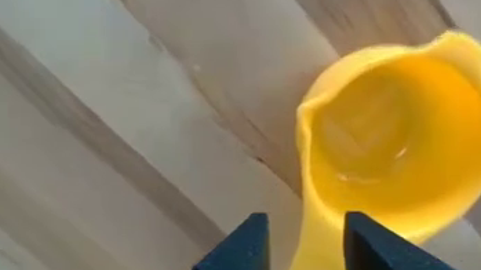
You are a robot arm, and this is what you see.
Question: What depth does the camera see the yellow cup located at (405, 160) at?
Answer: around 19.4cm

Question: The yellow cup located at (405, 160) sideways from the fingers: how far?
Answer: right by 4.9cm

